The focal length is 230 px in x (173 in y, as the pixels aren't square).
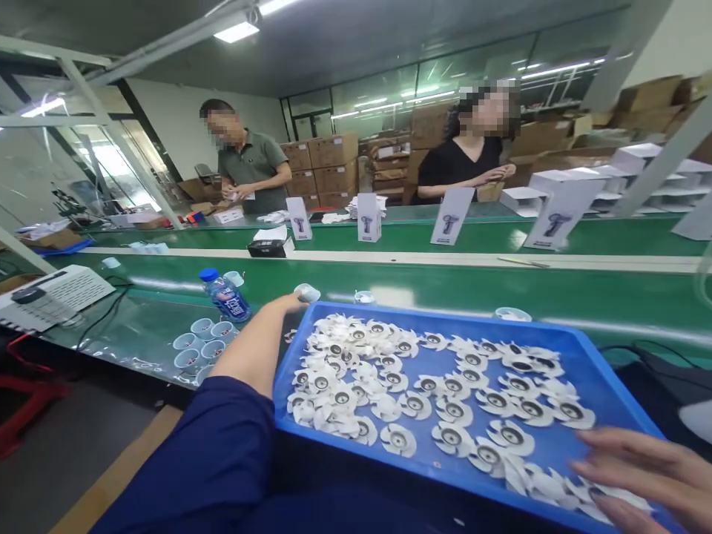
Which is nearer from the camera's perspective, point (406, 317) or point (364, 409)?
point (364, 409)

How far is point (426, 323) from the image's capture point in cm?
53.3

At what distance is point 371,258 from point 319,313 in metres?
0.433

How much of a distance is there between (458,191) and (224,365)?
0.844 m

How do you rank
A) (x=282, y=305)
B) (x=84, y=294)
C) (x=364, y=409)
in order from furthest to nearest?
1. (x=84, y=294)
2. (x=282, y=305)
3. (x=364, y=409)

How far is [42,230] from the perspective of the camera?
996mm

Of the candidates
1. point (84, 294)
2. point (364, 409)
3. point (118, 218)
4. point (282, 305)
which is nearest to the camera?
point (364, 409)

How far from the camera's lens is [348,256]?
0.898m

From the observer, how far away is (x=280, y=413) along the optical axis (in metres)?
0.374

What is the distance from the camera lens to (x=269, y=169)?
127.0 centimetres

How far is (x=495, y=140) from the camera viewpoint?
4.728 ft

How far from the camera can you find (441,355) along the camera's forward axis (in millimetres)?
493

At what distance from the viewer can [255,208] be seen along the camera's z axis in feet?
4.657

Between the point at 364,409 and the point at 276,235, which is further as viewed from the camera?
the point at 276,235

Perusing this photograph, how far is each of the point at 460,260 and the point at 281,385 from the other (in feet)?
2.298

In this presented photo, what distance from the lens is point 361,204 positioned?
0.873 m

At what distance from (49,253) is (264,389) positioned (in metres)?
1.913

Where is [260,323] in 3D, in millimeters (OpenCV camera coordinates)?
(-168, 134, 388)

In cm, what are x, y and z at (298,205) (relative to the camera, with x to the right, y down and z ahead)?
(-23.3, -33.4, 92.6)

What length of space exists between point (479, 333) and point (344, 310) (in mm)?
257

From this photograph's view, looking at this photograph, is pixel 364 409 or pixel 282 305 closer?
pixel 364 409

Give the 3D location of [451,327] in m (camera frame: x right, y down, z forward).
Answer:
(0.180, 0.160, 0.531)

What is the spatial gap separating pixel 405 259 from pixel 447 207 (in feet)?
0.798
